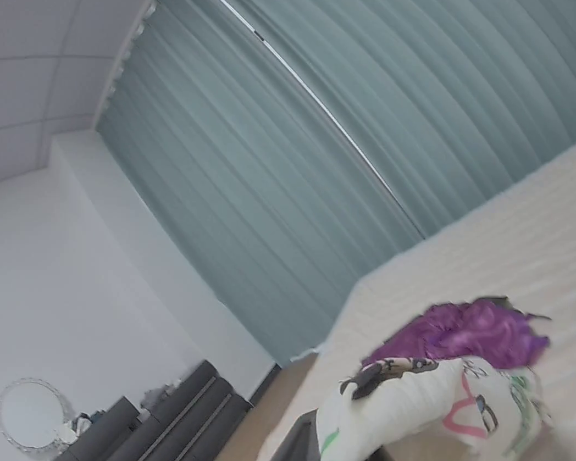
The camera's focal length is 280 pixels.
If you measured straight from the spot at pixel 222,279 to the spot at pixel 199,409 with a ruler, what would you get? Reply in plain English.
The spot at pixel 222,279 and the spot at pixel 199,409 are 1.03 metres apart.
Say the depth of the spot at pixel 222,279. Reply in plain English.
Seen from the camera, the spot at pixel 222,279 lies at a depth of 2.33 metres.
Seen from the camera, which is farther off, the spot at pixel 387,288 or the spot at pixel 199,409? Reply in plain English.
Of the spot at pixel 387,288 and the spot at pixel 199,409, the more remote from the camera is the spot at pixel 199,409.
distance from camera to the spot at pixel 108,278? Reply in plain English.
The spot at pixel 108,278 appears at a camera distance of 2.24 metres.
